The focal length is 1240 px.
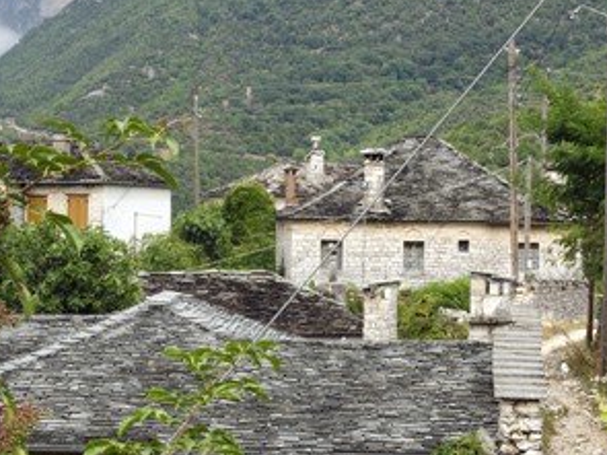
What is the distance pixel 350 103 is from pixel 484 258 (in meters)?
34.5

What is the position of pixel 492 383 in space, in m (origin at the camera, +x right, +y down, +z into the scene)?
(2.18, 1.79, 14.29)

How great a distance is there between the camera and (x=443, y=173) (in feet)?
149

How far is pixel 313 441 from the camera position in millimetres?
12859

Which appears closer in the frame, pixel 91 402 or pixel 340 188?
pixel 91 402

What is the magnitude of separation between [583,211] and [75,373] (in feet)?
61.9

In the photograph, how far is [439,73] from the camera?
7708 cm

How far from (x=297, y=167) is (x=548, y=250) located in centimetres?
1116

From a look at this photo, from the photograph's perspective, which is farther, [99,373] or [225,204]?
[225,204]

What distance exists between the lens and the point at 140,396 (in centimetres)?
1366

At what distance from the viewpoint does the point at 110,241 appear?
2727 cm

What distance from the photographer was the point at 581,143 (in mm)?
29392

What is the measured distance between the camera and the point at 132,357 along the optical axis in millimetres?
14801

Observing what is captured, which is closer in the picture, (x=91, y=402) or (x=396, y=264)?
(x=91, y=402)

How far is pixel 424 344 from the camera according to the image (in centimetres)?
1564

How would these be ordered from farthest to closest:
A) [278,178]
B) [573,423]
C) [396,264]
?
[278,178], [396,264], [573,423]

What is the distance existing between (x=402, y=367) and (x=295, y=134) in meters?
61.2

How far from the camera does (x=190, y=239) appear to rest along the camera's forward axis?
46.3 metres

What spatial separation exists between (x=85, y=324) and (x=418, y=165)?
30041 millimetres

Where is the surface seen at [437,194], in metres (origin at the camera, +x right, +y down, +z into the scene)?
(4.76, -1.17, 44.12)

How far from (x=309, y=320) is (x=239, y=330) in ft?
25.1

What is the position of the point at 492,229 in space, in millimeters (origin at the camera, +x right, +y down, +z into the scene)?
(6589, 69, 43119)

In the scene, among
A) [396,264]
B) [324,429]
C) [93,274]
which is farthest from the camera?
[396,264]
